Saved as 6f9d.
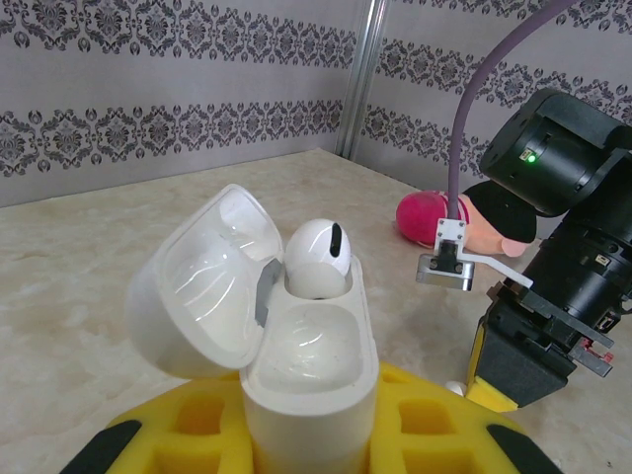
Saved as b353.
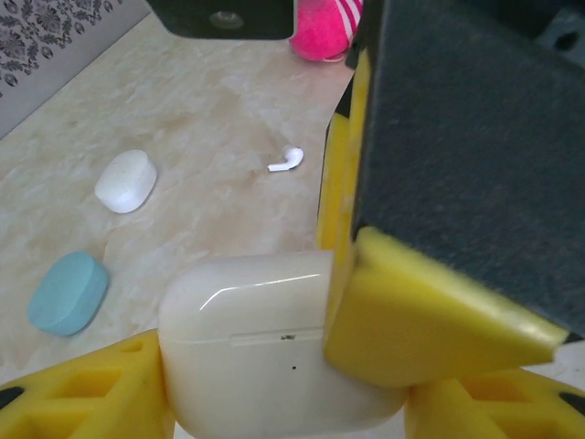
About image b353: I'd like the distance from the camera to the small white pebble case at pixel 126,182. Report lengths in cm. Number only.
30.3

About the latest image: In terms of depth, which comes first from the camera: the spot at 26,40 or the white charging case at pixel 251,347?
white charging case at pixel 251,347

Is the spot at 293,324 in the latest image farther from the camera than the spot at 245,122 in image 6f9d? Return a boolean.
False

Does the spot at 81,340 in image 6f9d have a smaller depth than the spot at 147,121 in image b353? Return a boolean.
True

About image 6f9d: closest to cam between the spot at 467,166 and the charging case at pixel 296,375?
charging case at pixel 296,375

